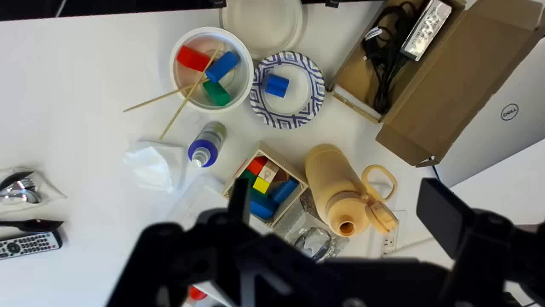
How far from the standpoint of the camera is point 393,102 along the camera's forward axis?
634 millimetres

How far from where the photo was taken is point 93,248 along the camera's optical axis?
756mm

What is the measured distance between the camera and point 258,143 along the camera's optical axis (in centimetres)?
67.7

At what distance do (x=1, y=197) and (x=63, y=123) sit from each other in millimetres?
212

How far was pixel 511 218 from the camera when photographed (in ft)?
2.501

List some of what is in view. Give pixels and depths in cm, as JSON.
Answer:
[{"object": "tan bottle", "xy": [334, 183], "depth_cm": 54.4}, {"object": "open cardboard box", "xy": [464, 72], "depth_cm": 58.7}, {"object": "bowl", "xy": [212, 108], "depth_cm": 59.4}, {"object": "blue block", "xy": [276, 85], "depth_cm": 59.1}, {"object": "patterned plate", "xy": [294, 98], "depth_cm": 64.3}, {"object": "pale block", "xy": [269, 171], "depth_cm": 65.0}]

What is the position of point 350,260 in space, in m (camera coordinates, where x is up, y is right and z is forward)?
(-0.033, 0.023, 0.097)

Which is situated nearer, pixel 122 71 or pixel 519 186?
pixel 122 71

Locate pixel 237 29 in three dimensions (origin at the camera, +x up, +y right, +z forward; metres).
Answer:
(0.237, -0.072, 0.588)

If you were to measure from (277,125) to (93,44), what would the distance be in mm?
387

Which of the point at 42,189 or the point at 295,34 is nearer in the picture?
the point at 295,34

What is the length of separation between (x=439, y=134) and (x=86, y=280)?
2.920 feet

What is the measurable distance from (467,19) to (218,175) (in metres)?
0.589

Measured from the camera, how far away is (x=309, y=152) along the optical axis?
0.677m

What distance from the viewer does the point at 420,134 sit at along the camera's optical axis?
2.069ft

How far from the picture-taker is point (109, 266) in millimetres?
775

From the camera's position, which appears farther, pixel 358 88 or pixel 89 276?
pixel 89 276

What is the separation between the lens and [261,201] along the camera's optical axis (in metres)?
0.675
